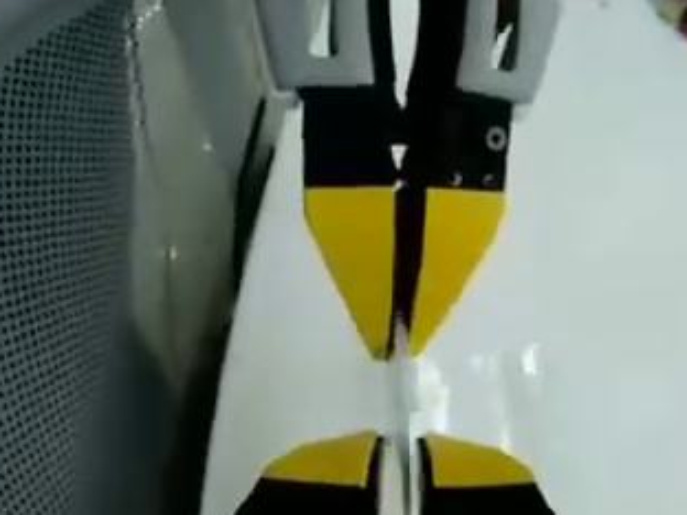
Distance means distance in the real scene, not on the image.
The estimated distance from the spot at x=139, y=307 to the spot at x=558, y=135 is 16.0 inches.
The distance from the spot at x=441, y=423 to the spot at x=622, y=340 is 6.6 inches.
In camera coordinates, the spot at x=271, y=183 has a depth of 11.2 inches.
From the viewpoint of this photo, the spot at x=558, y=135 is 16.7 inches away.
